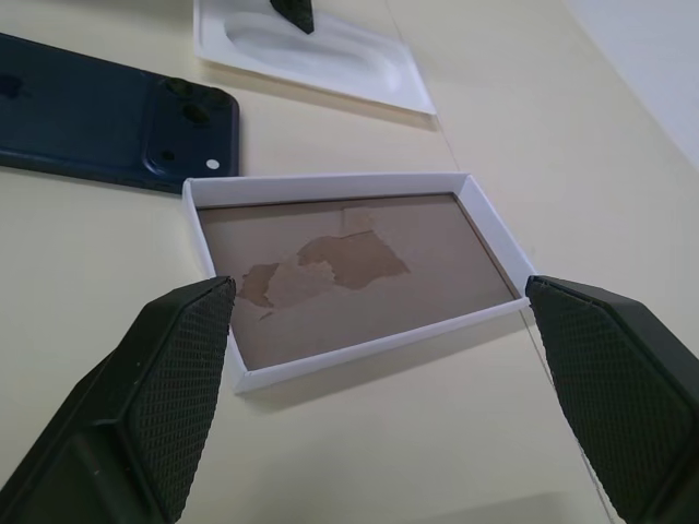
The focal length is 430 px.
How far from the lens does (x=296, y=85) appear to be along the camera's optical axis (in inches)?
11.45

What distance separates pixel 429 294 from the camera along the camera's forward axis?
22.8cm

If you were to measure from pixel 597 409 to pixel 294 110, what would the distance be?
0.248m

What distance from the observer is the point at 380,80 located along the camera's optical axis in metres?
0.337

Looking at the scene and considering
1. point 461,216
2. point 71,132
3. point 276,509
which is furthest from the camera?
point 461,216

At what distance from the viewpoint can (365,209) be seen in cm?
24.7

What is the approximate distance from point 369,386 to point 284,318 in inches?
1.85

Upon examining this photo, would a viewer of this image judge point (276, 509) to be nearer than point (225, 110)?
Yes

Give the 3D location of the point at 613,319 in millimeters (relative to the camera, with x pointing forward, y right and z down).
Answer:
(70, 44, 10)

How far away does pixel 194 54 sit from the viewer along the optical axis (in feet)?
0.871

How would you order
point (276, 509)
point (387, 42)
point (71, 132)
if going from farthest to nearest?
1. point (387, 42)
2. point (71, 132)
3. point (276, 509)

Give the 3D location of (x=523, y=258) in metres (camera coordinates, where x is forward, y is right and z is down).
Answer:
(0.260, 0.109, -0.002)

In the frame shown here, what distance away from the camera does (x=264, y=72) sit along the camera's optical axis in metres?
0.282

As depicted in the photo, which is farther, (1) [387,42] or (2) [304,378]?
(1) [387,42]

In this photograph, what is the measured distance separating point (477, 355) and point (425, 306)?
0.036 m

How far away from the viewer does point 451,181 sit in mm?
279

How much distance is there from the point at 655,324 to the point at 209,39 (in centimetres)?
29.5

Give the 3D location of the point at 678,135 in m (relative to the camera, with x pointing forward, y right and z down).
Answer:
(0.530, 0.417, -0.157)

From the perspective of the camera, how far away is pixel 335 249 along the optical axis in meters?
0.221

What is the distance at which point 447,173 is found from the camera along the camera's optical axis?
0.274 m

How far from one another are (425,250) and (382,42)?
22.8 centimetres

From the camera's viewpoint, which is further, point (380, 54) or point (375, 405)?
point (380, 54)

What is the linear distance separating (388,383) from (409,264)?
0.071 meters
